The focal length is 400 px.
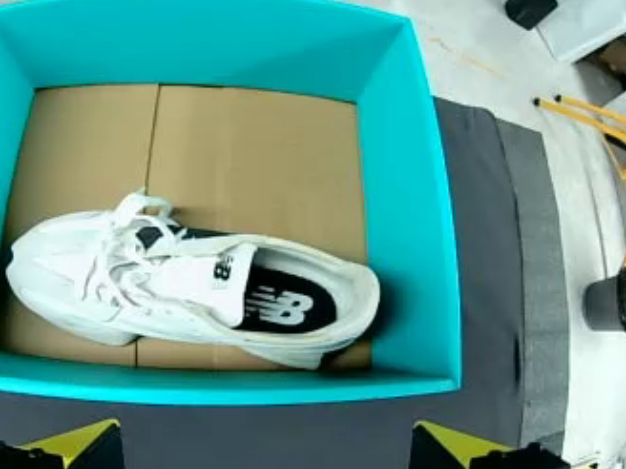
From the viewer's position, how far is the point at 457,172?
1.478 feet

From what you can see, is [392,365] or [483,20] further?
[483,20]

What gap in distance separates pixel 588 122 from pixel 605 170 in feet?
1.231

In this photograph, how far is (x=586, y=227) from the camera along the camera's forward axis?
1.573 m

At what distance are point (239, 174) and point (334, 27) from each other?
0.163 m

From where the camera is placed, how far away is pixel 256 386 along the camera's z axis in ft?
0.745

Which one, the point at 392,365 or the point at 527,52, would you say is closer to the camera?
the point at 392,365

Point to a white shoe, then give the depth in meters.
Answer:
[186, 288], 0.235 meters

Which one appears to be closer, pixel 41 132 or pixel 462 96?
pixel 41 132

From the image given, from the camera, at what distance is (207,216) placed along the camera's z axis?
1.164 feet

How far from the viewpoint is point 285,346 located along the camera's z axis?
0.255 meters

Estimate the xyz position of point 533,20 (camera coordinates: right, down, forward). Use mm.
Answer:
(1305, -1280, 1846)

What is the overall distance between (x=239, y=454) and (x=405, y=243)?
23.1 cm

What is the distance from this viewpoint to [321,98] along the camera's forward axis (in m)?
0.419

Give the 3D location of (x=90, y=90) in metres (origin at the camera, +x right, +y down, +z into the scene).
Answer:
(-0.225, -0.158, 0.355)

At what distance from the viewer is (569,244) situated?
4.944ft

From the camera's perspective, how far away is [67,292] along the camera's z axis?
0.242 m

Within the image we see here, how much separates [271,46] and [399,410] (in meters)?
0.363
